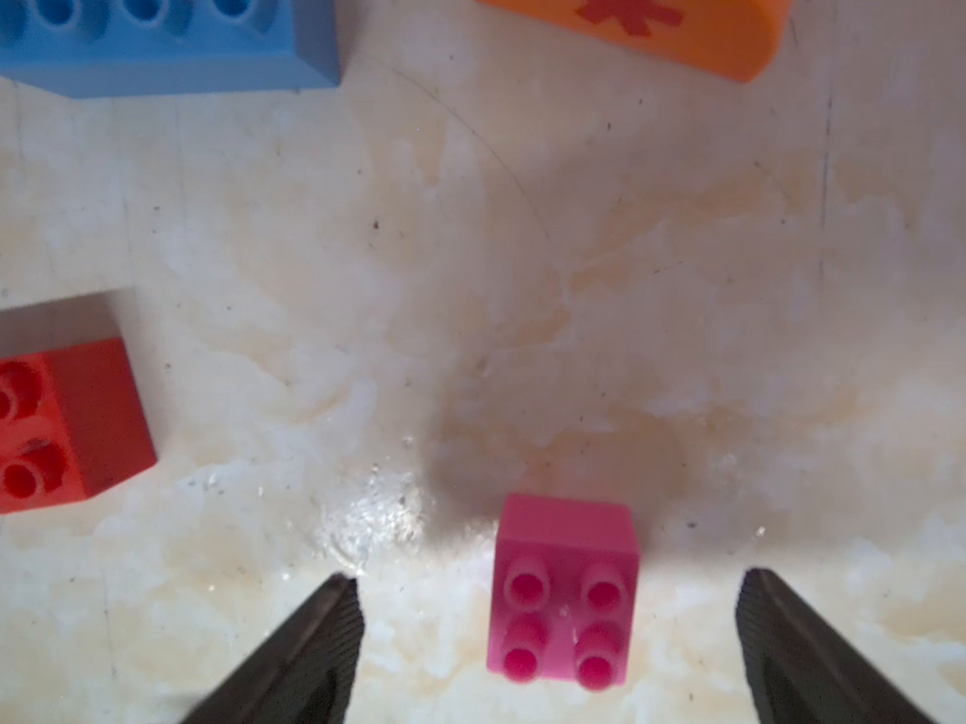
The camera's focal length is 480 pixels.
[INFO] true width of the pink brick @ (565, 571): 3.1 cm
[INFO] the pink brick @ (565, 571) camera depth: 10.8 cm
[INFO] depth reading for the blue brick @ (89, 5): 9.3 cm
